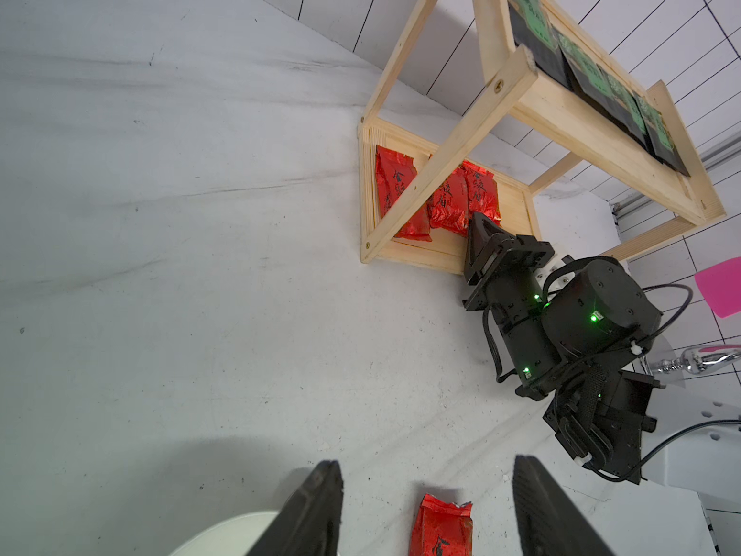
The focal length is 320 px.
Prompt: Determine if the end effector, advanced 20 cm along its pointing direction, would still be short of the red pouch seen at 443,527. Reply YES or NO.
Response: NO.

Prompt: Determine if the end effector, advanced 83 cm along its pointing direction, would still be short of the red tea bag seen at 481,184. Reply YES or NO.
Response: NO.

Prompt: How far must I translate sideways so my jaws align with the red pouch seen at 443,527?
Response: 2.1 cm right.

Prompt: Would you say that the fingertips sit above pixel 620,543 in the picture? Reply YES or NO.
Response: YES.

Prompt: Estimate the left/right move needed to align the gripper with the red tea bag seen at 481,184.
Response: 8.7 cm right.

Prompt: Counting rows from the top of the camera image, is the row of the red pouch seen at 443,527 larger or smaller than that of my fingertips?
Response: Larger.

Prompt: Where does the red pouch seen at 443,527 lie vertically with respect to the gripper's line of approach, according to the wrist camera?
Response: 20.6 cm down.

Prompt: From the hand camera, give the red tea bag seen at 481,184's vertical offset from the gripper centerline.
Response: 0.8 cm up.

